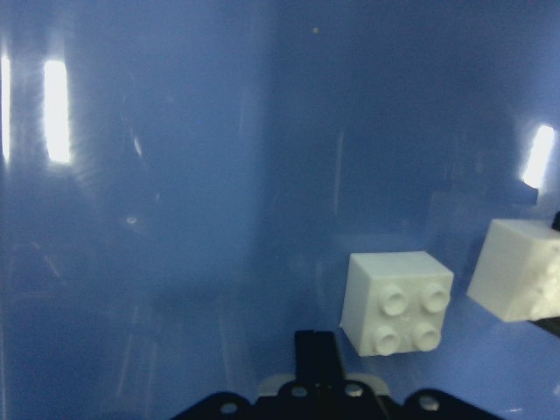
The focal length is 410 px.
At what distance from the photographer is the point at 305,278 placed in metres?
0.152

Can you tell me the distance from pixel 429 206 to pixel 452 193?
0.034 feet

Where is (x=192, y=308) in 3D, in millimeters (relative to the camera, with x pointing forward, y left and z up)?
(145, 32, -35)

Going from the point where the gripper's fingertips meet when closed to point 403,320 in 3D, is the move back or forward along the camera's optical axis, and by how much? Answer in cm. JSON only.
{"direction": "back", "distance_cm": 1.8}

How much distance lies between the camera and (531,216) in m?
0.167

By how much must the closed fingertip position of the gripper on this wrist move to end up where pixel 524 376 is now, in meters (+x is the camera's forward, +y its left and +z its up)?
(0.040, -0.107, -0.024)

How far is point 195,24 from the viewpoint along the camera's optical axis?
116 millimetres

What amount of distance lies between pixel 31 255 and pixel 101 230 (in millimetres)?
22

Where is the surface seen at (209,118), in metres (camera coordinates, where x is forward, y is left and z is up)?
(0.125, 0.022, 0.029)

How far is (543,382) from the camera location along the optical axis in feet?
0.672

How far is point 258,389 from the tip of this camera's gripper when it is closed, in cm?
2.7

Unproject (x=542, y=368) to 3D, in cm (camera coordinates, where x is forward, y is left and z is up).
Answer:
(20.1, -12.9, -7.8)

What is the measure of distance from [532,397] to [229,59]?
21.9 cm

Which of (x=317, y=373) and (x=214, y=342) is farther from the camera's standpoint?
(x=214, y=342)

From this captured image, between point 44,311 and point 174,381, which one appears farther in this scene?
point 174,381

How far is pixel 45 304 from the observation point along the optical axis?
0.433 ft

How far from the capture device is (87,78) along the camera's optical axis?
0.114 m

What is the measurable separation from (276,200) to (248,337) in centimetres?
5.5

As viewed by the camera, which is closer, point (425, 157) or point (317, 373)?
point (317, 373)

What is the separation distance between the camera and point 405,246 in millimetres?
158

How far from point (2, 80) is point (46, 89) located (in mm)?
11

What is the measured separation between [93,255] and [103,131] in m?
0.040

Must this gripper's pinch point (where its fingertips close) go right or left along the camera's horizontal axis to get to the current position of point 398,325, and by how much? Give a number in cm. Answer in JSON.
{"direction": "right", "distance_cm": 2.8}

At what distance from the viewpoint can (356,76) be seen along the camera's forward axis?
132mm

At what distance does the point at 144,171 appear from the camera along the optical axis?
12.6 cm
